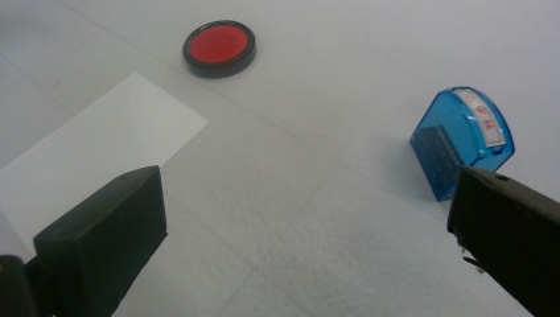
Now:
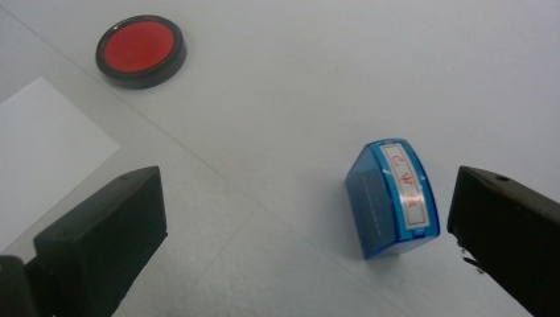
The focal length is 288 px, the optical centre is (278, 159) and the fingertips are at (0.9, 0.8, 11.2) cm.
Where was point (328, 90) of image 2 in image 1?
[384, 72]
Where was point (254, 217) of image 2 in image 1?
[334, 171]
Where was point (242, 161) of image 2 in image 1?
[317, 129]
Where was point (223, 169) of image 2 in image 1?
[302, 135]
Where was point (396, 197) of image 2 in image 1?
[474, 123]
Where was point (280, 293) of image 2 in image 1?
[366, 230]
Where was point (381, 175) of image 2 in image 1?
[456, 112]
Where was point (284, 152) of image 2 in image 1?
[353, 121]
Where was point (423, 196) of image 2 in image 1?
[497, 121]
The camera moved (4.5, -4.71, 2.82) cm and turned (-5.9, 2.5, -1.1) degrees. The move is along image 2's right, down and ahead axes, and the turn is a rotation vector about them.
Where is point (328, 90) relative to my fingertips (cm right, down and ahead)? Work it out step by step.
In image 1: (384, 72)
Lens distortion: small
Corrected for the turn = (384, 72) rotated by (5.9, -2.5, 1.1) degrees = (376, 42)
Parallax in x = 376 - 328 = 48 px
Pixels from centre = 376 - 278 = 98 px
Depth = (focal length * move right - pixels from centre * move ahead) / parallax = (288 * 4.5 - 98 * 2.82) / 48 = (1296 - 276.36) / 48 = 1019.64 / 48 = 21.2 cm
Right of the camera = (x - centre x) * depth / focal length = (328 - 278) * 21.2 / 288 = 3.7 cm
Down from the camera = (y - centre y) * depth / focal length = (90 - 159) * 21.2 / 288 = -5.1 cm
From the fingertips = (right, down, depth) - fingertips = (3.7, -5.1, 21.2) - (0.9, 0.8, 11.2) = (2.8, -5.9, 10.0) cm
Between the fingers? no
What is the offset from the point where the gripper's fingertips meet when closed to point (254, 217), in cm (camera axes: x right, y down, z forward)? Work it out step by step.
In image 1: (334, 171)
Lens distortion: small
Corrected for the turn = (334, 171) rotated by (5.9, -2.5, 1.1) degrees = (321, 142)
Parallax in y = 142 - 217 = -75 px
Pixels from centre = 142 - 159 = -17 px
Depth = (focal length * move down - pixels from centre * move ahead) / parallax = (288 * (-4.71) - (-17) * 2.82) / (-75) = (-1356.48 - (-47.94)) / (-75) = -1308.54 / (-75) = 17.4 cm
Right of the camera = (x - centre x) * depth / focal length = (254 - 278) * 17.4 / 288 = -1.4 cm
Down from the camera = (y - centre y) * depth / focal length = (217 - 159) * 17.4 / 288 = 3.5 cm
From the fingertips = (right, down, depth) - fingertips = (-1.4, 3.5, 17.4) - (0.9, 0.8, 11.2) = (-2.3, 2.7, 6.2) cm
Between the fingers? no
